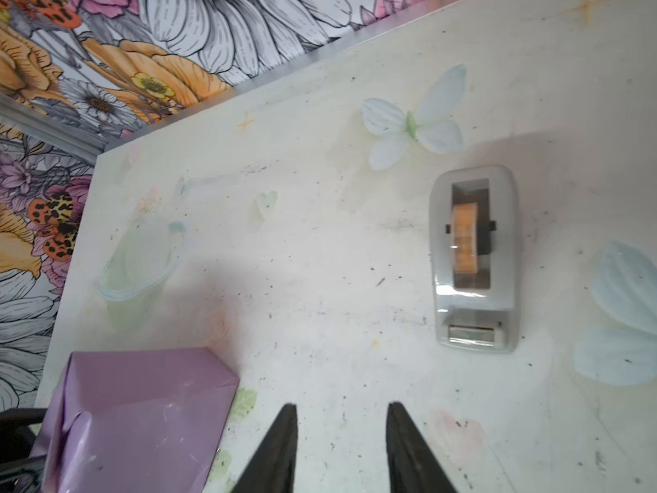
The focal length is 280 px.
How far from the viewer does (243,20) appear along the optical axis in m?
0.375

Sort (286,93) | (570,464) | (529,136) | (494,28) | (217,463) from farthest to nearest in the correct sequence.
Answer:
(286,93) > (217,463) > (494,28) > (529,136) > (570,464)

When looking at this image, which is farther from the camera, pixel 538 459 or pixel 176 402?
pixel 176 402

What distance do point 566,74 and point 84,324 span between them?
782mm

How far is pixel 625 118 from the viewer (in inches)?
7.24

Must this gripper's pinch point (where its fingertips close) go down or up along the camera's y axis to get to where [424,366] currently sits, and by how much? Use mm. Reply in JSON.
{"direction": "down", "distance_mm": 36}

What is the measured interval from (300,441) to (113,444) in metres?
0.150

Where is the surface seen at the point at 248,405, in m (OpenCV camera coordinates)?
(-0.087, 0.162, 0.298)

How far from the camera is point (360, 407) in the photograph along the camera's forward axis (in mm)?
234

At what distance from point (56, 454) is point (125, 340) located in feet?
0.921

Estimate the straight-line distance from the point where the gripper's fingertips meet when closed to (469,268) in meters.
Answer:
0.124

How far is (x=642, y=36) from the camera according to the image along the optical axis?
0.191m

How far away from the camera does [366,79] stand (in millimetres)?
315

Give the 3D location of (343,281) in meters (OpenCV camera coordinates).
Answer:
(0.016, 0.034, 0.271)

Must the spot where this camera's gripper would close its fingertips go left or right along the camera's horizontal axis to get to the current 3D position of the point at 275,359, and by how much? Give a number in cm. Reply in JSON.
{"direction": "left", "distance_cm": 5.9}

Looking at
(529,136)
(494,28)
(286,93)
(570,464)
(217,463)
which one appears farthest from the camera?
(286,93)

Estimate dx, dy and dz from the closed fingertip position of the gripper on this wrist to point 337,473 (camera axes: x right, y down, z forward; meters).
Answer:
(0.005, 0.130, 0.140)

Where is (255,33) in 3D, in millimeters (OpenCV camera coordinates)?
(-97, -266, 389)

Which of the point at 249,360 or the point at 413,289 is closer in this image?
the point at 413,289

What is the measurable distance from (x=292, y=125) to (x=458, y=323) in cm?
29.6

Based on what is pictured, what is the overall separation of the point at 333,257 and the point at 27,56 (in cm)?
62.3

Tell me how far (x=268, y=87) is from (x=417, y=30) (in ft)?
0.693

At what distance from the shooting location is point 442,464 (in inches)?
7.57

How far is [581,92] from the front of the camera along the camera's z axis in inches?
7.95

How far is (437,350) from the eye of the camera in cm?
21.2

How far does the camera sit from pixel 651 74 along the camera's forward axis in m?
0.183
